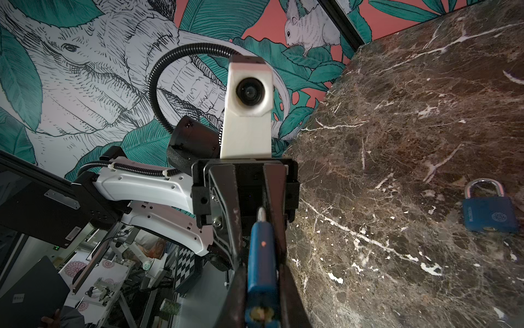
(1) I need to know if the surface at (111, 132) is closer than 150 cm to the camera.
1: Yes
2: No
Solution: 1
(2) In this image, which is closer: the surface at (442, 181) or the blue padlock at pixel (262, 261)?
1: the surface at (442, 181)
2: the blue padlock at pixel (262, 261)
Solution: 2
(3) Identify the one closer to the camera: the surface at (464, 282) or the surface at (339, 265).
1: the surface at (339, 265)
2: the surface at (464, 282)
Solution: 2
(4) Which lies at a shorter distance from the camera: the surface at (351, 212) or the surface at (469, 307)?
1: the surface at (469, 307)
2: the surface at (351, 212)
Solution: 1
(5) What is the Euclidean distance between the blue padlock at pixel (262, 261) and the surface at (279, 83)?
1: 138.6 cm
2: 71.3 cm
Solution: 2
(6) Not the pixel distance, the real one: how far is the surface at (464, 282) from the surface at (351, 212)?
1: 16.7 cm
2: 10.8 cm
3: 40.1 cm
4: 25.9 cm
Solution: 1
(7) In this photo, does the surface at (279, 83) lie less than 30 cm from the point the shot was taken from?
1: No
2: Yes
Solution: 1
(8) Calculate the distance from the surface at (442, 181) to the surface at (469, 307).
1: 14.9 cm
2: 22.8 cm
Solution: 1
